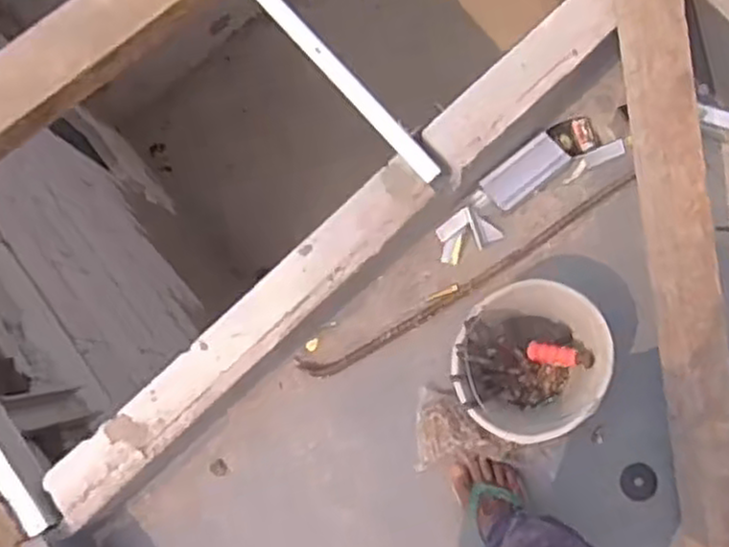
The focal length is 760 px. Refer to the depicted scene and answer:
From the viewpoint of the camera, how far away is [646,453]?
125.2cm

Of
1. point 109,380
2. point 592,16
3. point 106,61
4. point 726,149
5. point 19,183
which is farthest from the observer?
point 19,183

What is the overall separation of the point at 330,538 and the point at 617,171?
2.645ft

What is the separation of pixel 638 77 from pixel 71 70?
1075mm

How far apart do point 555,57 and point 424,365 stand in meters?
0.563

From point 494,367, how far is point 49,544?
2.391ft

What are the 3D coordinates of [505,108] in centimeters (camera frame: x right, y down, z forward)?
(23.4, -27.3, 123.0)

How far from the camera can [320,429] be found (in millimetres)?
1338

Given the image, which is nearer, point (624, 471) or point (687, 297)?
point (687, 297)

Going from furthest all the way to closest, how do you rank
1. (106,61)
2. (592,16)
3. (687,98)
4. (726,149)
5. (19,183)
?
1. (19,183)
2. (106,61)
3. (726,149)
4. (592,16)
5. (687,98)

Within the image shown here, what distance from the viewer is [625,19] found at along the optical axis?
3.729 ft

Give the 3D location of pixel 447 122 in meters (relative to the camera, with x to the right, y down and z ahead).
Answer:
(0.138, -0.247, 1.227)

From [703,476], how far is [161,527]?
862 millimetres

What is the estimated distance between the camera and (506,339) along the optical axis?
1.277m

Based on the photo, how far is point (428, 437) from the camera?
1289mm

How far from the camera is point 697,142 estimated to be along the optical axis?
1.060 metres

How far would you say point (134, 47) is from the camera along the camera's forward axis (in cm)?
157.1

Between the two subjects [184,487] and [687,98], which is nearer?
[687,98]

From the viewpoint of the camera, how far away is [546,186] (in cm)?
135.4

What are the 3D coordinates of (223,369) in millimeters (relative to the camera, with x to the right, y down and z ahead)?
(-217, 150, 1251)

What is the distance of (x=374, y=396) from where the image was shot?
52.24 inches

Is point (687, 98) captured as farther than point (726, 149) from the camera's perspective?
No

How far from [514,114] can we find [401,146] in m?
0.198
